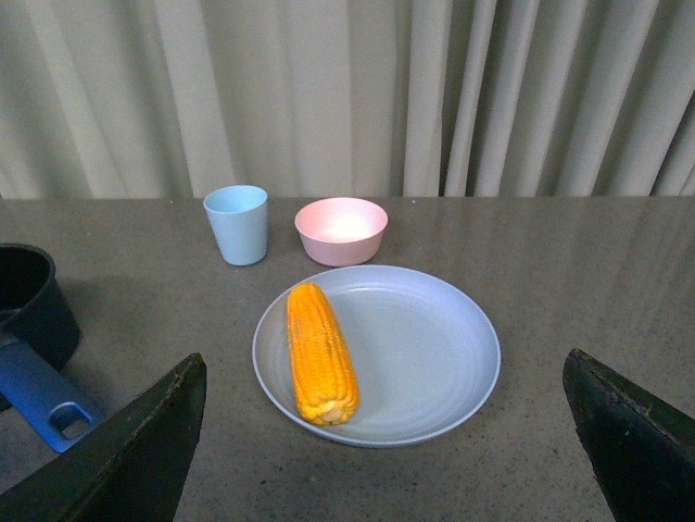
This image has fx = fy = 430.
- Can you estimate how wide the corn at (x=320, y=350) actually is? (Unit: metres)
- 0.051 metres
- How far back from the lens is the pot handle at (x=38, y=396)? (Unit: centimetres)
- 27.0 centimetres
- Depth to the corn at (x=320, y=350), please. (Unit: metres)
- 0.360 metres
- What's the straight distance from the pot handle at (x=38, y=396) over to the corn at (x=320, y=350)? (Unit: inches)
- 7.7 inches
